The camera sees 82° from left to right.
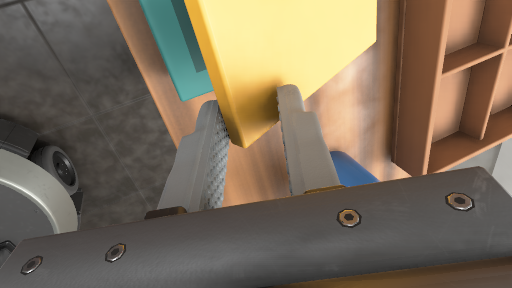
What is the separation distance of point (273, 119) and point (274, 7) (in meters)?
0.05

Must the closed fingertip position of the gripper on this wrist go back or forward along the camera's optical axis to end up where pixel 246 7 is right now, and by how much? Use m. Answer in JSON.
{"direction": "back", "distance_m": 0.033}

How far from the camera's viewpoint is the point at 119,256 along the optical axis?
0.06 meters

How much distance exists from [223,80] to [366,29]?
125 mm

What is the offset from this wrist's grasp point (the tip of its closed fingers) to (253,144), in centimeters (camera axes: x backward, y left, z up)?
(-15.5, 0.1, -1.8)

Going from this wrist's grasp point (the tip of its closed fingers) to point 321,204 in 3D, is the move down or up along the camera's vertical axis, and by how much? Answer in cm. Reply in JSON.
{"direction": "down", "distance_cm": 3.0}

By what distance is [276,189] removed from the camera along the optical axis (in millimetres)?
350

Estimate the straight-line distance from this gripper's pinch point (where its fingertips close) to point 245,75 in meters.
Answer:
0.03

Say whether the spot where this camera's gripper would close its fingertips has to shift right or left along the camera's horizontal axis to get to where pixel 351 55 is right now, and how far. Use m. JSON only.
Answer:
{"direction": "right", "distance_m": 0.064}

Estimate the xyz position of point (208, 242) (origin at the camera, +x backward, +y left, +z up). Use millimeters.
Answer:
(-62, 10, -20)

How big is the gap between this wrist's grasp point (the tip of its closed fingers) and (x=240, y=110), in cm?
2.1

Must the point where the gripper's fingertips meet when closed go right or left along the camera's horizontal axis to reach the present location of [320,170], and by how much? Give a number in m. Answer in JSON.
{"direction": "right", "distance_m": 0.021}

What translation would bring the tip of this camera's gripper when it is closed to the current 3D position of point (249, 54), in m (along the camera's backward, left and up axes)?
(0.025, 0.001, 0.021)

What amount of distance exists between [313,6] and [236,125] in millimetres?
74

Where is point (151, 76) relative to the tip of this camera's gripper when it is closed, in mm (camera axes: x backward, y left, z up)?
(-86, 82, 37)

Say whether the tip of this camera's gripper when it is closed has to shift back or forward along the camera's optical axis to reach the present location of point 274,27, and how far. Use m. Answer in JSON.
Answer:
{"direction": "back", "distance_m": 0.018}

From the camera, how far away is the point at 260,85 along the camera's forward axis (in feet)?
0.45

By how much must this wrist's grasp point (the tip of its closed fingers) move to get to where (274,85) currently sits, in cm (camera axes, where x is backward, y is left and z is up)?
(0.8, -1.1, 1.1)

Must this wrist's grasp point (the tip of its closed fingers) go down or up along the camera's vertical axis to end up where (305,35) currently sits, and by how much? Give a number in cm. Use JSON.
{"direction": "up", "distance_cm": 3.8}

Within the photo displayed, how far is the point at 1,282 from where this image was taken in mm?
65
